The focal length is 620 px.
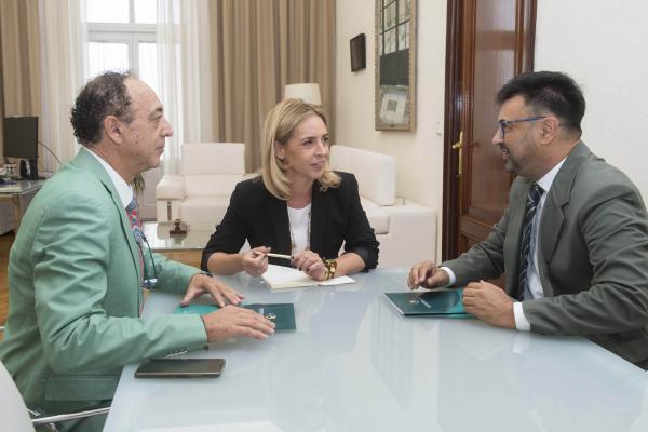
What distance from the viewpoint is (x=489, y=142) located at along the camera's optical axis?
361cm

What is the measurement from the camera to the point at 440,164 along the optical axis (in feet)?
14.3

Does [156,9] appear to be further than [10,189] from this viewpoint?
Yes

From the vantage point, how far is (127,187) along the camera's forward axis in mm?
1574

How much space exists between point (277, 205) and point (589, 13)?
1.51 metres

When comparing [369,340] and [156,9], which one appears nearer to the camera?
[369,340]

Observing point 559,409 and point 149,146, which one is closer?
point 559,409

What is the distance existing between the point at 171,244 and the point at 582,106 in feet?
9.11

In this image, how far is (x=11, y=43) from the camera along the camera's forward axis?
6930mm

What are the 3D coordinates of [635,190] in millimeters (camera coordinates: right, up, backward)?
(757, 62, -1503)

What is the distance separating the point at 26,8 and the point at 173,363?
6983 millimetres

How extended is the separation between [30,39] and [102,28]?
2.62ft

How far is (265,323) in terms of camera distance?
1320mm

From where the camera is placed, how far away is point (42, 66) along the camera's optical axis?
23.4ft

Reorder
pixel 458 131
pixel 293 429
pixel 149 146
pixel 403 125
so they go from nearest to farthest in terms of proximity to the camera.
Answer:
pixel 293 429
pixel 149 146
pixel 458 131
pixel 403 125

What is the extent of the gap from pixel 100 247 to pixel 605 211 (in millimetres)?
1154

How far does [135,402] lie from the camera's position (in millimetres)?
1049

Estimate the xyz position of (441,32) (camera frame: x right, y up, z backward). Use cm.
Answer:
(81, 127, -427)

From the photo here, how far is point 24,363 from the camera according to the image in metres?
1.40

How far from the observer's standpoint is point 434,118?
4.44 meters

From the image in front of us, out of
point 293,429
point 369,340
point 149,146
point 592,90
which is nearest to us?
point 293,429

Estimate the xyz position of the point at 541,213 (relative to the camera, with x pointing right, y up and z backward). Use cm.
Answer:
(59, 1, -168)

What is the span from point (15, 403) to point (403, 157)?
4391mm
